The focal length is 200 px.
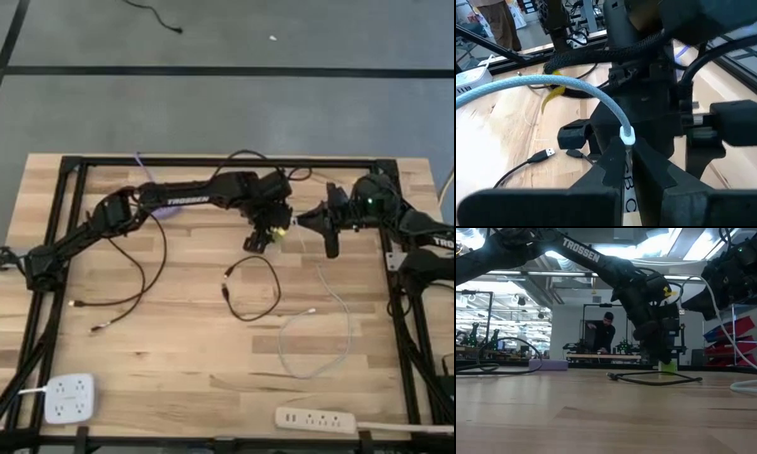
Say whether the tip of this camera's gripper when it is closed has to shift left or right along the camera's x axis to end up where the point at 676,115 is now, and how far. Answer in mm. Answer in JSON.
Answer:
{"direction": "right", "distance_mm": 30}

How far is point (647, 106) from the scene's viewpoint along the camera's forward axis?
0.130m

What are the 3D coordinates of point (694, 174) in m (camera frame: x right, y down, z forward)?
(0.083, 0.058, 0.190)

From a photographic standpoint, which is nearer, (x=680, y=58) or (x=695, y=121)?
(x=695, y=121)

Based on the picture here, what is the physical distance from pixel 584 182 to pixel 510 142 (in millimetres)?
377

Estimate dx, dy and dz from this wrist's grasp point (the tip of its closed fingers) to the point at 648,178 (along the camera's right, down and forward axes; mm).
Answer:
(3, 5, -38)

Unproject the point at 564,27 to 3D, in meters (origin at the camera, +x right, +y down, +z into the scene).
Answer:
(-0.126, -0.260, 0.615)

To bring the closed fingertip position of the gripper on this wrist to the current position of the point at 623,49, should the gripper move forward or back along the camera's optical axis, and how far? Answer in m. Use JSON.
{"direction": "forward", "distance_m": 0.022}

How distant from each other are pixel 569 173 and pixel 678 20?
0.261 metres

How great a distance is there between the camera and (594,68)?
1.850 ft

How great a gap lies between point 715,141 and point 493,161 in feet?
1.151

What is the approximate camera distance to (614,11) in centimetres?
17.2

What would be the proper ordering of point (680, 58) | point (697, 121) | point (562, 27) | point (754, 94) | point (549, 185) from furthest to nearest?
1. point (562, 27)
2. point (680, 58)
3. point (754, 94)
4. point (549, 185)
5. point (697, 121)

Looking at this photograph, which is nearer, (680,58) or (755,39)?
(755,39)

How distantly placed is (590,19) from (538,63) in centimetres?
227.2

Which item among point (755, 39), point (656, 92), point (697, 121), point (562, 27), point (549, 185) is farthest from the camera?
point (562, 27)

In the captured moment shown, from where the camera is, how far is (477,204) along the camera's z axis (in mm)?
34

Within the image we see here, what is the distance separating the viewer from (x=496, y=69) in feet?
2.200

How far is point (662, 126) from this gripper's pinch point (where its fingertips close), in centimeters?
2.8

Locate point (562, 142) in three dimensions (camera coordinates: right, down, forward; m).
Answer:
(-0.045, 0.030, 0.209)

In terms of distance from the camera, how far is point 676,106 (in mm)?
127

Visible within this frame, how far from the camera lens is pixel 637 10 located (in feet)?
0.466

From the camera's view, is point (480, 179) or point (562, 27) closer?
point (480, 179)

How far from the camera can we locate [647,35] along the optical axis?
154 mm

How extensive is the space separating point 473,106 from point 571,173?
1.268 ft

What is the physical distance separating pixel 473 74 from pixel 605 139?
25.45 inches

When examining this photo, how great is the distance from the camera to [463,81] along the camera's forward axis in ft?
1.930
